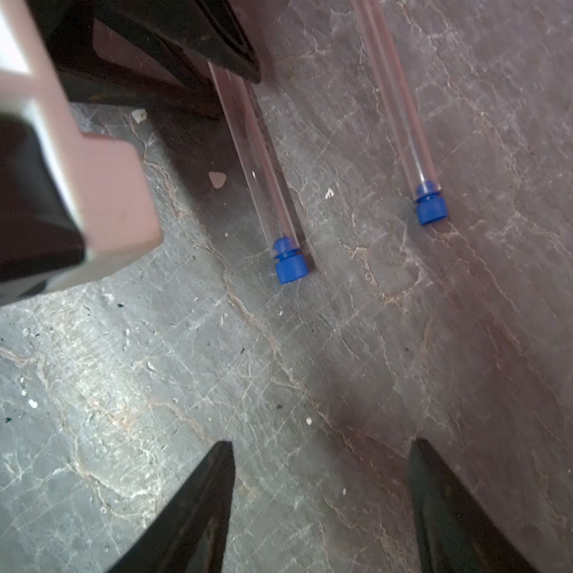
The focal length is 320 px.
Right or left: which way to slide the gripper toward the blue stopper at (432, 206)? right
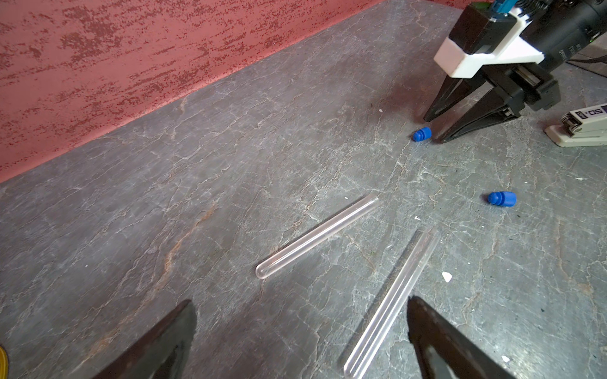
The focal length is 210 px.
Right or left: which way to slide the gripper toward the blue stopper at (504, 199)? right
